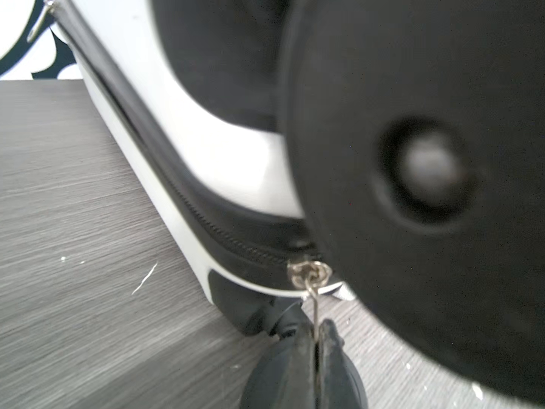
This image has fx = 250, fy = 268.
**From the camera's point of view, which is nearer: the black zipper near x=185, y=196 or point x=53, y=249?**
The black zipper near x=185, y=196, by the look of it.

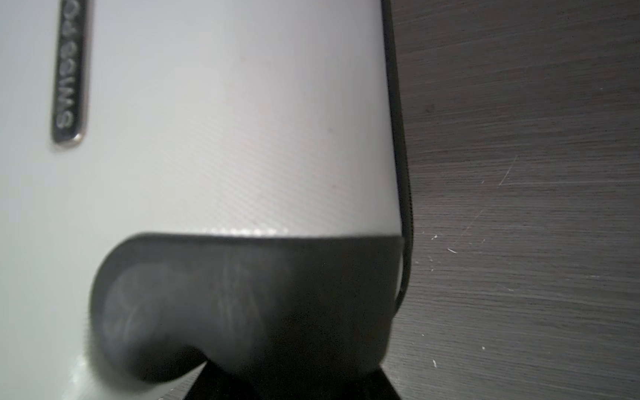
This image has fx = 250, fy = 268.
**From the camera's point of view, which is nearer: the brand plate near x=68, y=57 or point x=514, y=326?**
The brand plate near x=68, y=57, by the look of it.

